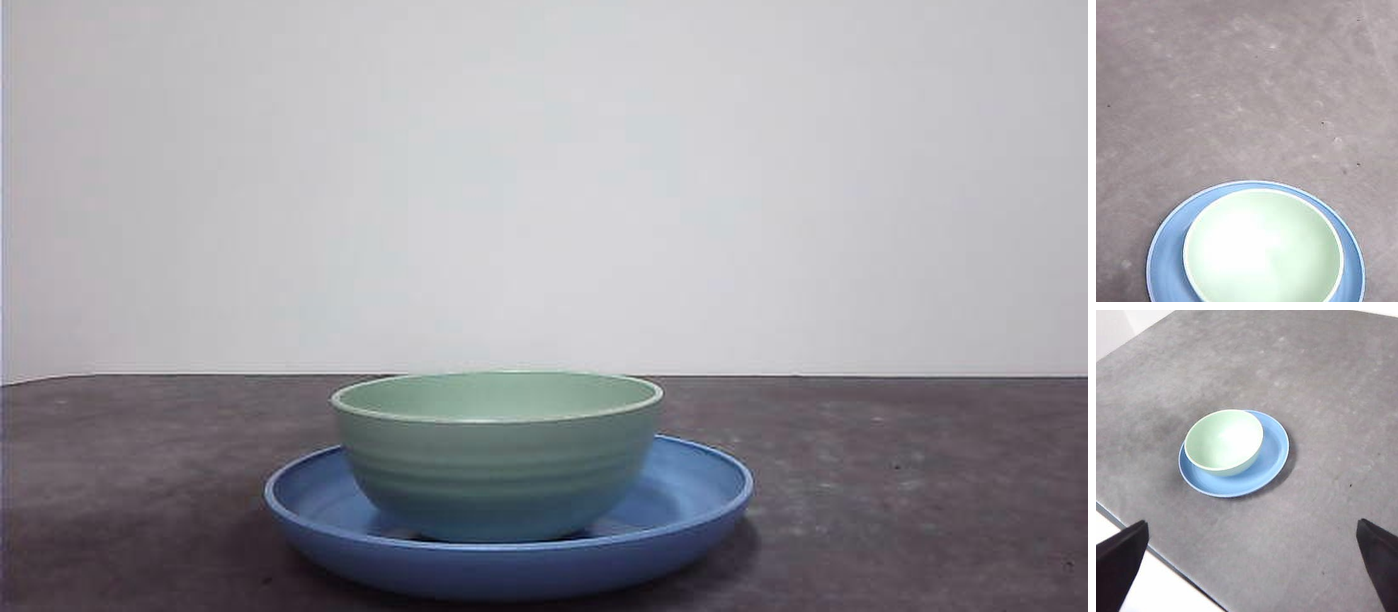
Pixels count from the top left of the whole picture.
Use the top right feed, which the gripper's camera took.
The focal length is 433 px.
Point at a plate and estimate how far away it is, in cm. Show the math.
Location: (1346, 295)
Endpoints: (1146, 276), (1364, 276)
Apparent size = 1364 − 1146 = 218 px
Physical size ≈ 20.4 cm
Distance from the camera = focal length × physical size / apparent size = 433 × 20.4 / 218 = 40.5 cm
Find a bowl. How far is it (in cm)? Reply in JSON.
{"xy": [1263, 257], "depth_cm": 43.3}
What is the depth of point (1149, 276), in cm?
38.9
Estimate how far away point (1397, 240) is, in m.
0.477
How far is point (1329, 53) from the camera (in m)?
0.678
